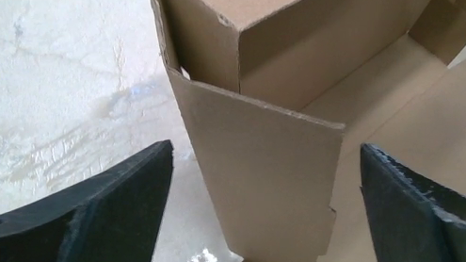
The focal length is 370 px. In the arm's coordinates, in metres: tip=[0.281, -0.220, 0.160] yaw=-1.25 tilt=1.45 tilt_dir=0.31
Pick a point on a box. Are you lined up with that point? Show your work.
Box: pixel (310, 40)
Going straight down, the gripper lands at: (252, 237)
Gap right in the image: about 0.033 m
Gap up in the image: about 0.119 m
Image right, in the arm's axes = (cos(yaw), sin(yaw)) = (cos(-1.25), sin(-1.25)) = (0.315, -0.949)
Image up, in the arm's axes = (-sin(yaw), cos(yaw)) = (0.949, 0.315)
Move = gap right * image right + gap up * image up = 0.033 * (0.315, -0.949) + 0.119 * (0.949, 0.315) = (0.123, 0.006) m
Goal = tip + move = (0.281, -0.220) + (0.123, 0.006) = (0.404, -0.214) m
Distance to move = sqrt(0.123^2 + 0.006^2) = 0.123 m
Lined up (within 0.02 m)? 0.123 >= 0.02, so no
